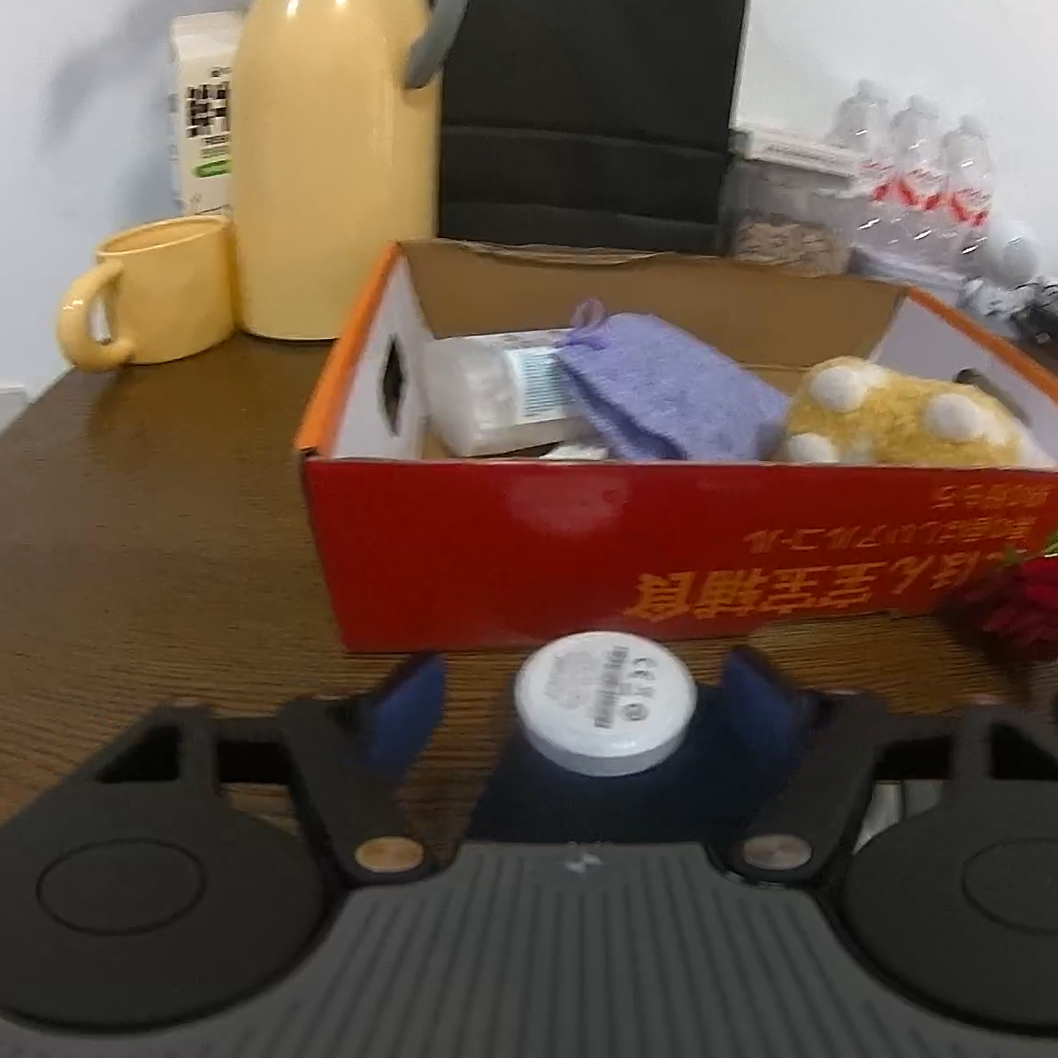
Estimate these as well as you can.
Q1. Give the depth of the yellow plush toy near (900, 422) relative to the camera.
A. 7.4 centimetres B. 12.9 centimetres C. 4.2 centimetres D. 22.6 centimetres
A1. D

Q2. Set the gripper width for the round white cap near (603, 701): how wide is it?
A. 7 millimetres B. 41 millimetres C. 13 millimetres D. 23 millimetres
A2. B

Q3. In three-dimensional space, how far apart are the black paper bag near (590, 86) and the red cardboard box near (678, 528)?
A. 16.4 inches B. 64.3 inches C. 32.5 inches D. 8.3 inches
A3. A

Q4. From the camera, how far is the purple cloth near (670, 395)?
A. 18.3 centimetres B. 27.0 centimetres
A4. B

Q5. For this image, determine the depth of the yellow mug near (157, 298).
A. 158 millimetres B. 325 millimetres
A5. B

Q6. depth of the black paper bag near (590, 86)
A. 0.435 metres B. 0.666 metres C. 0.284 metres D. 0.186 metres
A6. A

